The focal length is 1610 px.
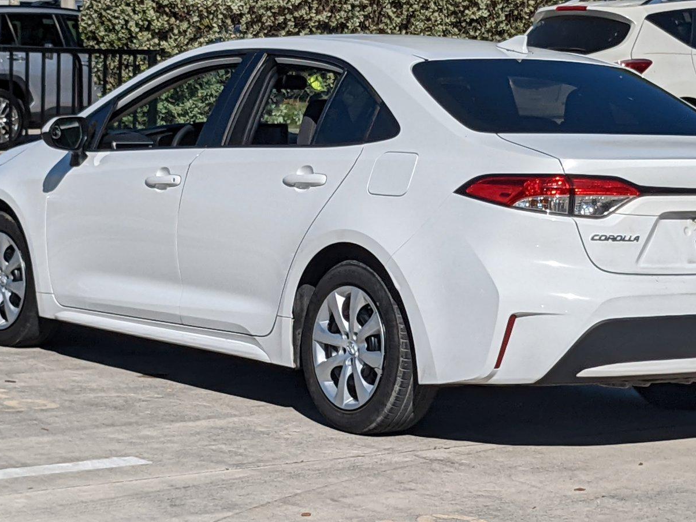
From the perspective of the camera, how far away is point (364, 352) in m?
6.13

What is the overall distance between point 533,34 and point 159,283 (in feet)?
31.4

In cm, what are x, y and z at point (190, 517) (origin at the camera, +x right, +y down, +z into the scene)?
(-49, 80, 504)

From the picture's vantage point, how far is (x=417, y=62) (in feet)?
20.9

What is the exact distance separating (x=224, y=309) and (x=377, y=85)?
3.78ft

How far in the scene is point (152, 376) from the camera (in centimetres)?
749

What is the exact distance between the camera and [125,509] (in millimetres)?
5129

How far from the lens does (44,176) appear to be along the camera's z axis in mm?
7733

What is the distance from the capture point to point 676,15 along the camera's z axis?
1554cm

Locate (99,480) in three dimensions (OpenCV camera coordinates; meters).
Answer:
(-0.85, 0.75, 5.49)

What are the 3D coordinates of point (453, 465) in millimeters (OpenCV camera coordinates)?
(380, 737, 5780)

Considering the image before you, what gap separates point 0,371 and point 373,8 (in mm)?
15168

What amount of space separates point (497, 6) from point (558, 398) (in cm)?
1564

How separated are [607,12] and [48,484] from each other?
435 inches

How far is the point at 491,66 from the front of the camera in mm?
6495

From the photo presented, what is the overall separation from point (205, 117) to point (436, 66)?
128 cm

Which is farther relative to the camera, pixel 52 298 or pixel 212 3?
pixel 212 3

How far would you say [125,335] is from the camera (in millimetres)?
8126

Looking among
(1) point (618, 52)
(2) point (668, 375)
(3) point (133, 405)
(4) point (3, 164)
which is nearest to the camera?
(2) point (668, 375)

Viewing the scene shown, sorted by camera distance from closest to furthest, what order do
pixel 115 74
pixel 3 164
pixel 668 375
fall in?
1. pixel 668 375
2. pixel 3 164
3. pixel 115 74

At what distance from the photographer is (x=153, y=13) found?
2053 centimetres

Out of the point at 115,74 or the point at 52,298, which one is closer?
the point at 52,298

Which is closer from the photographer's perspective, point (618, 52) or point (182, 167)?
point (182, 167)
